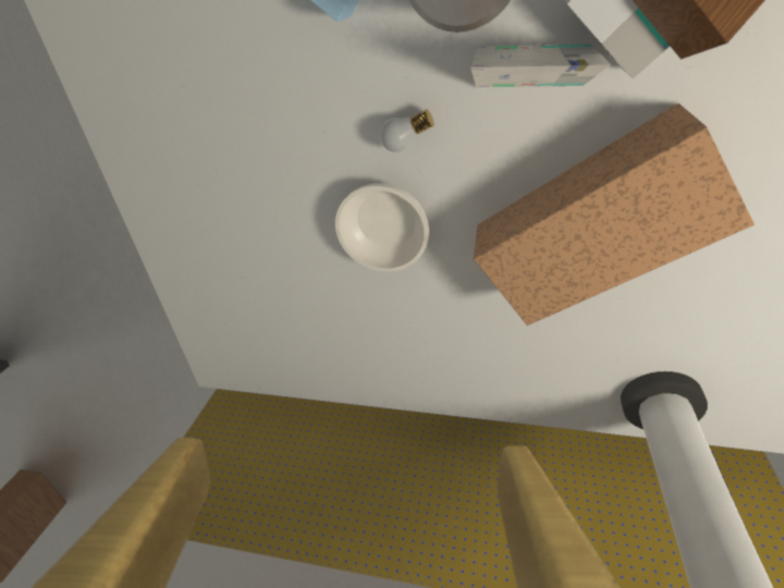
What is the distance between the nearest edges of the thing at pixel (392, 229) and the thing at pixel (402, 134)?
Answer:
0.033 metres
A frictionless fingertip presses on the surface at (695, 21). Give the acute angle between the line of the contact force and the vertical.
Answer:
61°
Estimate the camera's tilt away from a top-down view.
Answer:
38°
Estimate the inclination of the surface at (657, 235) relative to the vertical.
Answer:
90°
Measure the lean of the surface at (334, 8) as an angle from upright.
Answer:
89°
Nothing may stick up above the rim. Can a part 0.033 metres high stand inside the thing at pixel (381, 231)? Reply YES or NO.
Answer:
NO
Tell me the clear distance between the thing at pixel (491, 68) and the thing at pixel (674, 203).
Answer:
0.057 metres
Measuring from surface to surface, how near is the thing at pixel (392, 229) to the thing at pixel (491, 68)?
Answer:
0.113 metres
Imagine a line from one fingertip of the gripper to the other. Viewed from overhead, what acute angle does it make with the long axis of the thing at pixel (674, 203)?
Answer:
41°
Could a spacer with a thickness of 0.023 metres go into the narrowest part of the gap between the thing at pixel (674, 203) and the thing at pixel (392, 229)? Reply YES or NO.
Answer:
YES
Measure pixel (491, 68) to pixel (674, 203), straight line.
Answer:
0.180 metres
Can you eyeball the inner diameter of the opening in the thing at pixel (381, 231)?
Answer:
0.091 metres
